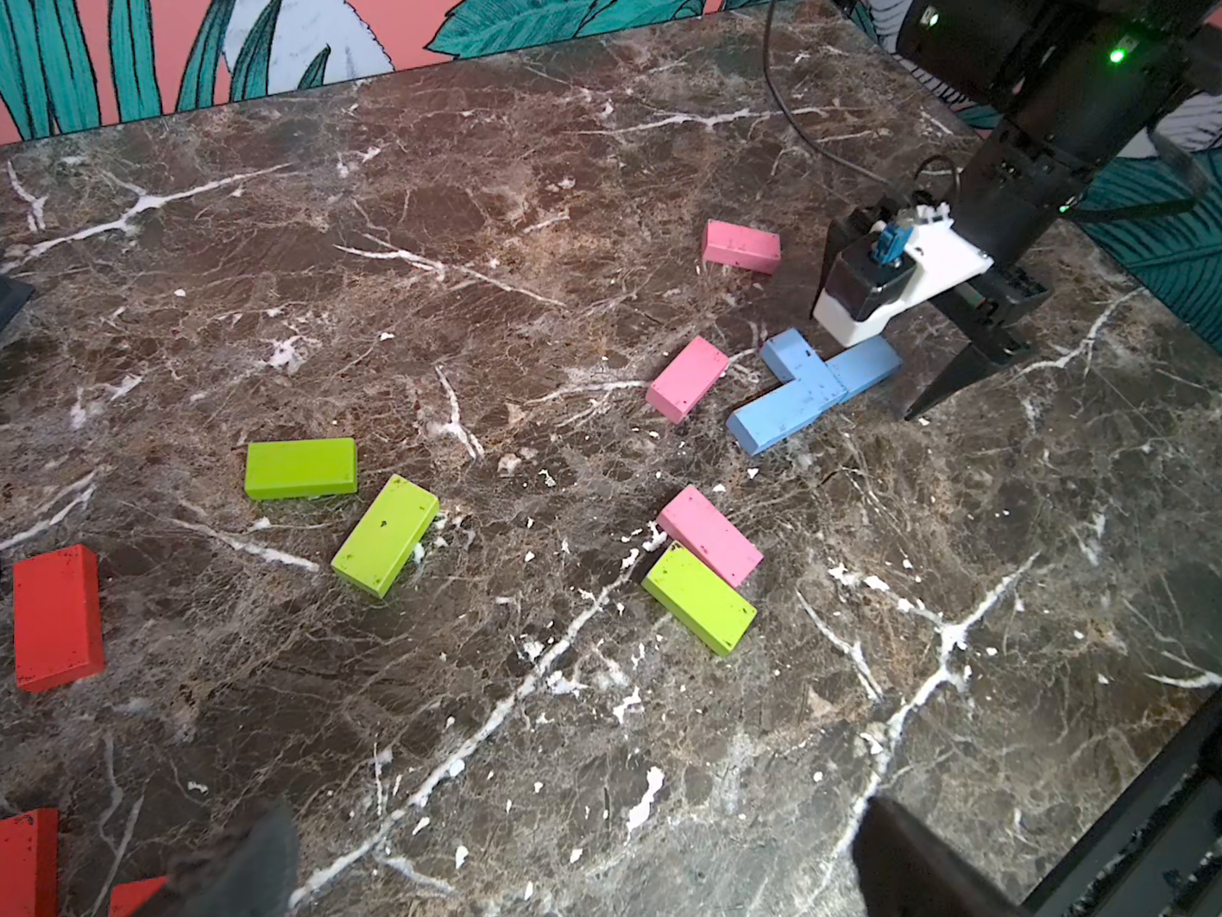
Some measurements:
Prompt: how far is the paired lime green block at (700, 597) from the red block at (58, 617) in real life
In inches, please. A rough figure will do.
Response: 13 inches

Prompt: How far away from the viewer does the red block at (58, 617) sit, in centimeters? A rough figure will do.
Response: 28 centimeters

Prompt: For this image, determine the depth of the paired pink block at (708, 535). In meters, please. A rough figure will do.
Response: 0.35 meters

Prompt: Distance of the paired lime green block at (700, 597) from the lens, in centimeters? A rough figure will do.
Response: 33 centimeters

